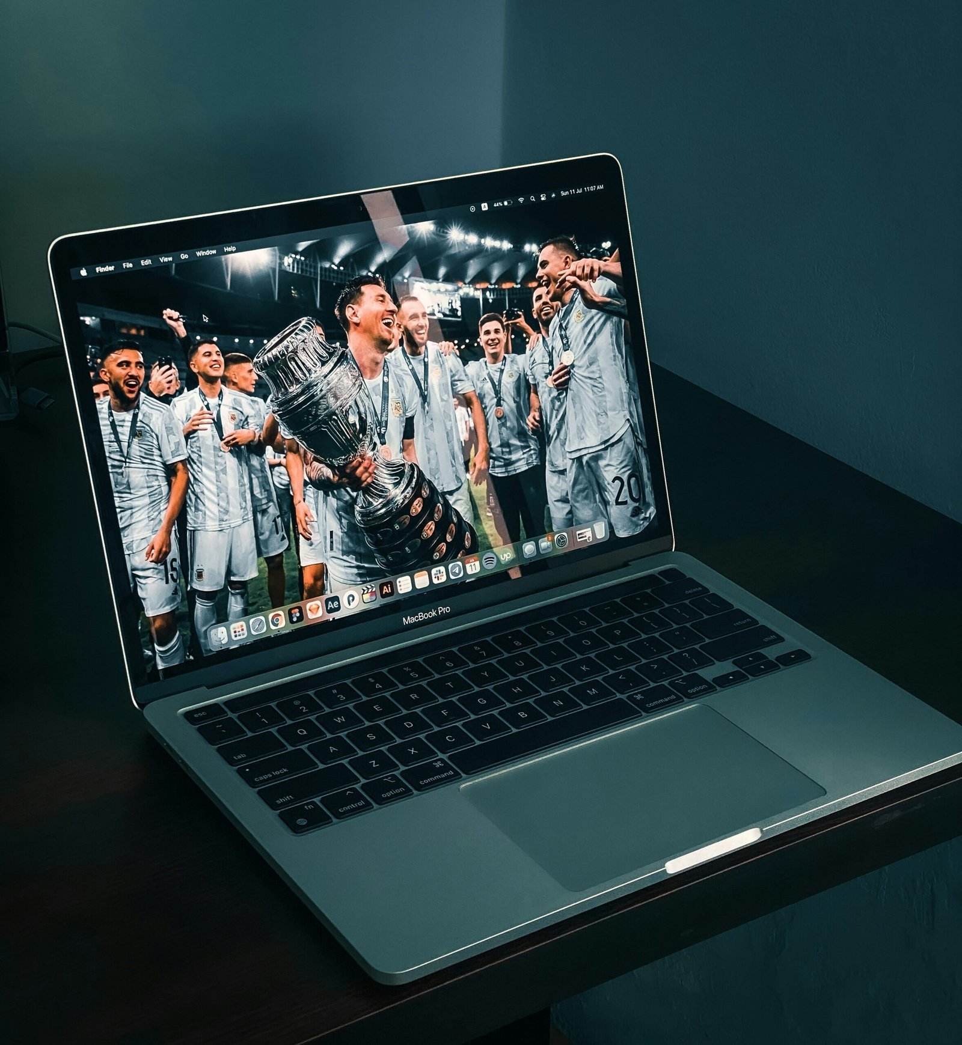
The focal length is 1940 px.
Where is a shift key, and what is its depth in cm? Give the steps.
Location: (308, 786)
Edge pixels: (261, 797), (353, 772)
Apparent size = sqrt((353 - 261)**2 + (797 - 772)**2) = 95 px
Physical size ~ 3.9 cm
Distance = focal length * physical size / apparent size = 1940 * 3.9 / 95 = 79.6 cm
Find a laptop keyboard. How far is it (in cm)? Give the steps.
Location: (486, 699)
Edge pixels: (235, 767), (774, 631)
Apparent size = sqrt((774 - 235)**2 + (767 - 631)**2) = 556 px
Physical size ~ 24.4 cm
Distance = focal length * physical size / apparent size = 1940 * 24.4 / 556 = 85.1 cm
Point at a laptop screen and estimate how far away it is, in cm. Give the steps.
Location: (361, 408)
Edge pixels: (97, 479), (641, 332)
Apparent size = sqrt((641 - 97)**2 + (479 - 332)**2) = 564 px
Physical size ~ 25.7 cm
Distance = focal length * physical size / apparent size = 1940 * 25.7 / 564 = 88.4 cm
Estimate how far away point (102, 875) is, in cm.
76.6
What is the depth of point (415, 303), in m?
0.899
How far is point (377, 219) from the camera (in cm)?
88.9
